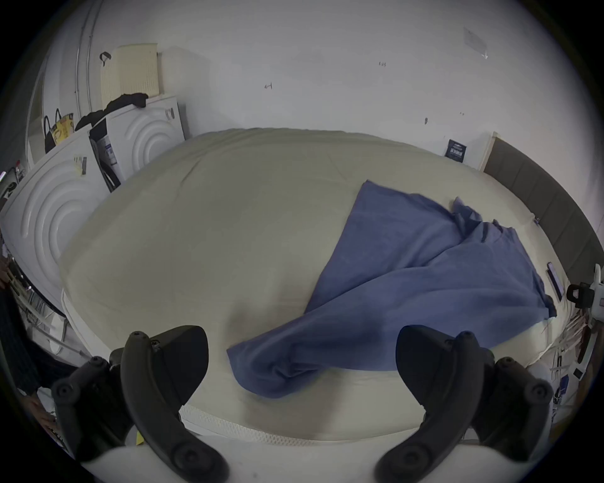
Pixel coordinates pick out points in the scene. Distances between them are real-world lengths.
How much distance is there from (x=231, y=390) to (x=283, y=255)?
0.610 ft

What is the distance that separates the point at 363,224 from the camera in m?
0.291

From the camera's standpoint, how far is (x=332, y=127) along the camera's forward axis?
0.937 metres

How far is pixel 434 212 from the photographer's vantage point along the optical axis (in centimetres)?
31.6

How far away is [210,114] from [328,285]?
4.391 feet

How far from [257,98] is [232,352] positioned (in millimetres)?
1230

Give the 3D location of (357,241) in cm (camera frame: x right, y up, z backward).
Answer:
(8.6, 0.1, -26.8)

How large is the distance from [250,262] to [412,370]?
0.225 meters

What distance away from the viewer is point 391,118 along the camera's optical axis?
82.8cm

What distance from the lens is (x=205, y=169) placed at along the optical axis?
46.9 centimetres

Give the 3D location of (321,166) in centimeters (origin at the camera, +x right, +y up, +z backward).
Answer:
(5.2, 20.6, -45.9)

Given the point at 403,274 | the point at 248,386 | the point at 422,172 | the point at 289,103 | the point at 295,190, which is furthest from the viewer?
the point at 289,103

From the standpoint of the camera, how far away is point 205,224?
29.9cm

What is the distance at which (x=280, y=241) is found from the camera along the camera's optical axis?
0.889 feet

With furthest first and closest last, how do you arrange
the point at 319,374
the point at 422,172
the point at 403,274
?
1. the point at 422,172
2. the point at 403,274
3. the point at 319,374

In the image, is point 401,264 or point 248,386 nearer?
point 248,386

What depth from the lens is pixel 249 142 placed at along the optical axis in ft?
2.101

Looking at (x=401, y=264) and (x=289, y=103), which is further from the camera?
(x=289, y=103)

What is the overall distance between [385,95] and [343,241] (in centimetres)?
106.6

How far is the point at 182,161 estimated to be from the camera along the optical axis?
0.543 metres

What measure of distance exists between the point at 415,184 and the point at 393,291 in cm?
38.0

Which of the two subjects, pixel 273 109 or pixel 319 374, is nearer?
pixel 319 374

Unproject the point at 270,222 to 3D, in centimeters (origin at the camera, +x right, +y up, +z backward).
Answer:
(-5.4, 3.4, -30.0)
